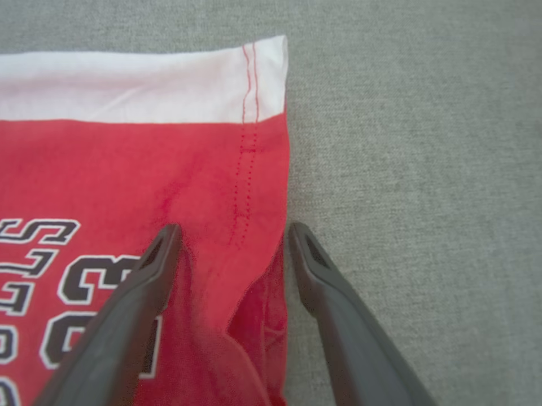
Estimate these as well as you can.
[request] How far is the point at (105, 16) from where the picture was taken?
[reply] About 135 mm from the camera.
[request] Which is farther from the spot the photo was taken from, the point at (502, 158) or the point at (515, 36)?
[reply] That would be the point at (515, 36).
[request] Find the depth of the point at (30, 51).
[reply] Close to 125 mm.
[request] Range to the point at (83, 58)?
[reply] I'd say 121 mm.
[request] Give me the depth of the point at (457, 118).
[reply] The point at (457, 118) sits about 125 mm away.
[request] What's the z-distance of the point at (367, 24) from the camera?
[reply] It's 140 mm away.
